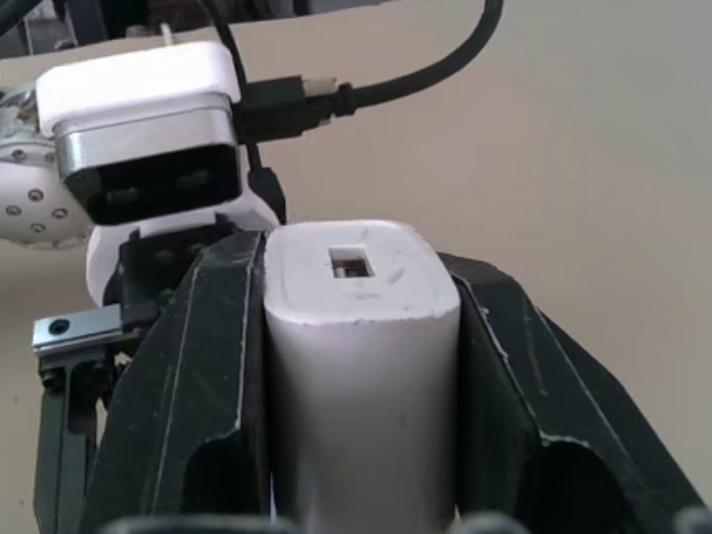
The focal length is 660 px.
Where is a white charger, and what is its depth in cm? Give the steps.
Pixel: (360, 350)
Edge pixels: (274, 397), (455, 394)
Span in pixels = √((455 - 274)² + (397 - 394)²) = 181 px
Actual span ≈ 2.0 cm
Distance = focal length · actual span / span in pixels = 660 · 2.0 / 181 = 7.3 cm
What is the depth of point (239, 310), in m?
0.07
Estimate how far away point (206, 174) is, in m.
0.18
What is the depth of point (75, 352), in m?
0.18
